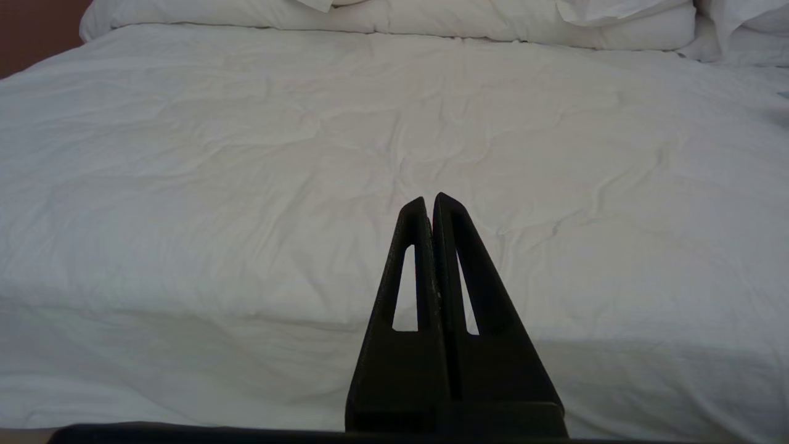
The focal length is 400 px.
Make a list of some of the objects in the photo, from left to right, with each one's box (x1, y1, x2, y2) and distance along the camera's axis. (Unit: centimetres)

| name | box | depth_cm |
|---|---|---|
| white duvet | [0, 24, 789, 442] | 49.9 |
| white pillow | [677, 17, 789, 67] | 104.1 |

